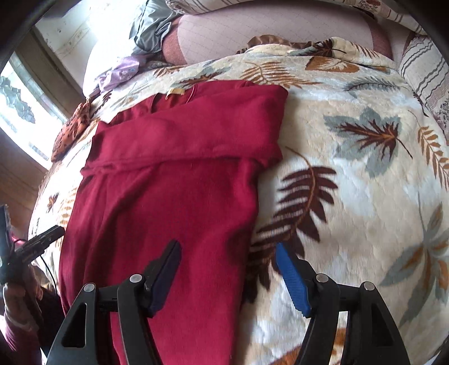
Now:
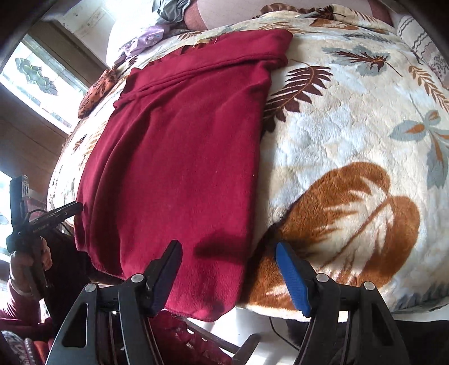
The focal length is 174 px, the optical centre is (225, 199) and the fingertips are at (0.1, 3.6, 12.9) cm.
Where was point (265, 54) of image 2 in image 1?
[254, 151]
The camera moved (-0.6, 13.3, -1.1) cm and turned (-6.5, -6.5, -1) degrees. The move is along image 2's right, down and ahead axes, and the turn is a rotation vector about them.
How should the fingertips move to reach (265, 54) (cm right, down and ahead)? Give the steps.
Match in image 1: (254, 151)
Lens distortion: too large to triangulate
Depth ≈ 17.3 cm
Right of the camera ≈ 5.5 cm
Down from the camera ≈ -20.1 cm
Offset = (right, down, depth) − fingertips = (5.5, -20.1, 17.3) − (0.1, 3.6, 12.9) = (5.4, -23.7, 4.4) cm
Between the fingers? no
